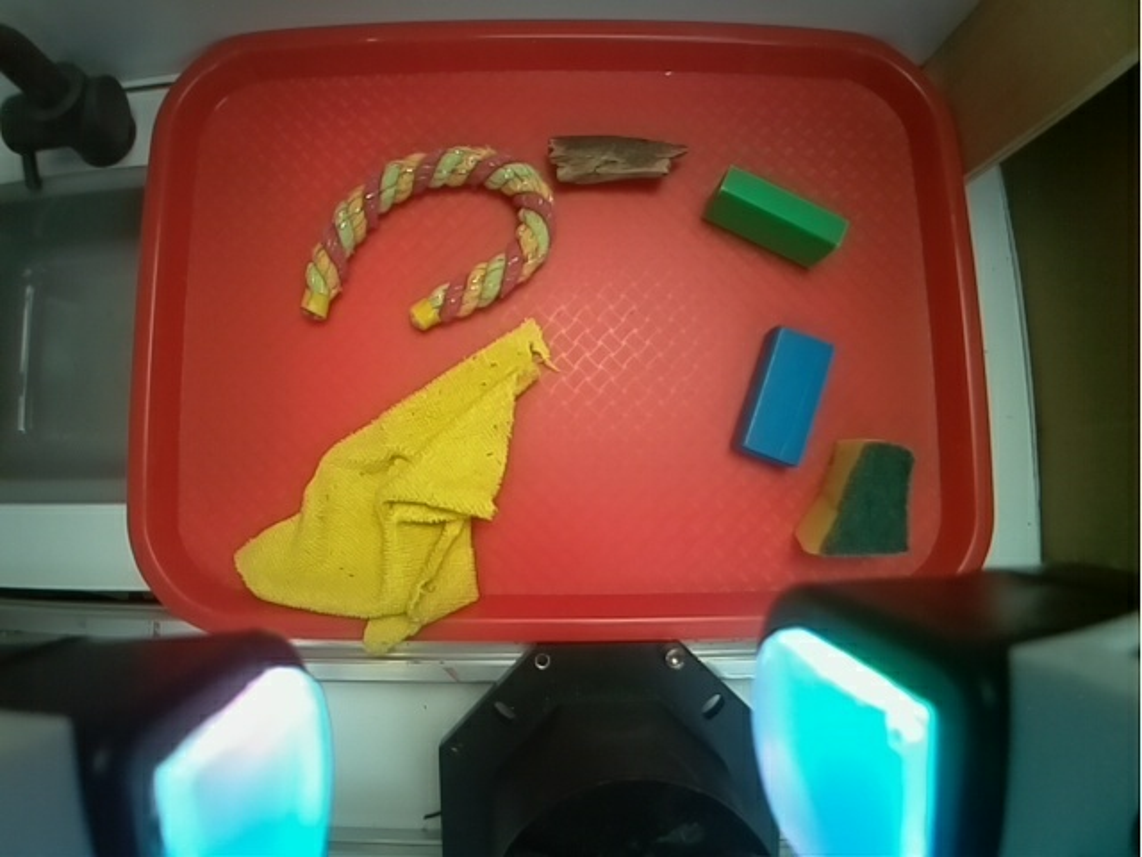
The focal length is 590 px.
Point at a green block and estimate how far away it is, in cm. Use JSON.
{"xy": [777, 215], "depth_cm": 26.9}
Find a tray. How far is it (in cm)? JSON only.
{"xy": [625, 520], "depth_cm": 28.1}
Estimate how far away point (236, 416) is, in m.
0.285
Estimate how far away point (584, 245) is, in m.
0.291
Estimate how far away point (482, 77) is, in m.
0.299
